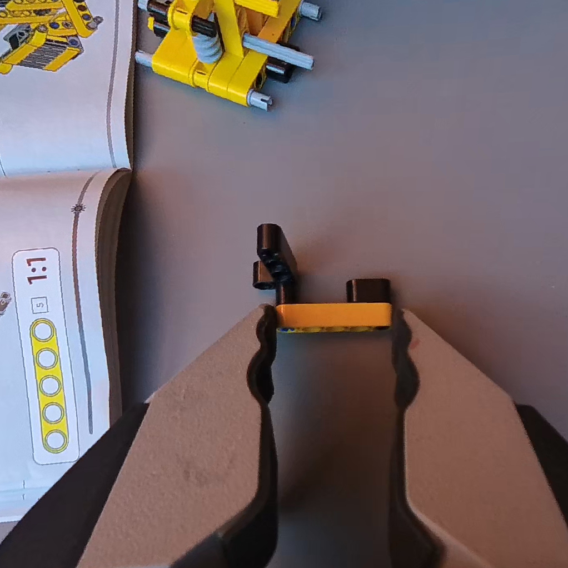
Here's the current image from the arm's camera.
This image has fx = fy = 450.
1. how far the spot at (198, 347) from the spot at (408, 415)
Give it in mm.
about 88 mm
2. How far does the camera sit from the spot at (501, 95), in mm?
about 185 mm
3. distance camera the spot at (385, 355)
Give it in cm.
about 14.8 cm
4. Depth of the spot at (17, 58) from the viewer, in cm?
about 20.4 cm
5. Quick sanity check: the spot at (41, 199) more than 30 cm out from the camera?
no
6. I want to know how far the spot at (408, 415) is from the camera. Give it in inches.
about 3.3 in
